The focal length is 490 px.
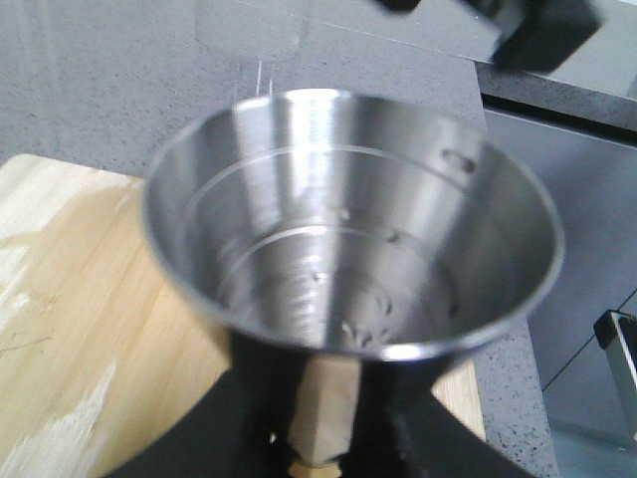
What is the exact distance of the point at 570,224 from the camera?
31.37 inches

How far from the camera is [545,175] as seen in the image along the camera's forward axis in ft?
2.452

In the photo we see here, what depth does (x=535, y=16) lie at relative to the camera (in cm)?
12.1

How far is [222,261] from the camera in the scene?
101 mm

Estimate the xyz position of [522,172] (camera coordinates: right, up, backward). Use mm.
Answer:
(34, 8, -82)

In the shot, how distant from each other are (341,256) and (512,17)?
0.076m

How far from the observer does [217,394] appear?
0.074 m

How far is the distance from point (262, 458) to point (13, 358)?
0.181 m

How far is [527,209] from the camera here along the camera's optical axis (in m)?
0.081

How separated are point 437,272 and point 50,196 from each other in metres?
0.250

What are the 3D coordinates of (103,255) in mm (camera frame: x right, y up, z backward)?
(-112, -19, -256)

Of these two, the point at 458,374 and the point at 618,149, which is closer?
the point at 458,374

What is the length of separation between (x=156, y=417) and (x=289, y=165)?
14.5cm

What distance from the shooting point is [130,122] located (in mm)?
383

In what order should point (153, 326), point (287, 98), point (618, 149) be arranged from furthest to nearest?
point (618, 149)
point (153, 326)
point (287, 98)

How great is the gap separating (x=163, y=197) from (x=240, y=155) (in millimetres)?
23

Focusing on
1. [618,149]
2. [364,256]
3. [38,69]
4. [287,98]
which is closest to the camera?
[287,98]

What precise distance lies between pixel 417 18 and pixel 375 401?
2.442 ft

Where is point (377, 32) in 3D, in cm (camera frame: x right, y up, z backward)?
(7.7, 24.5, -64.7)

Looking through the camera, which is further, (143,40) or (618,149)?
(618,149)

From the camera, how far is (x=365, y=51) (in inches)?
23.33

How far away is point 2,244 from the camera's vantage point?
24.9 centimetres

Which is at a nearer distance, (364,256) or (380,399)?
(380,399)
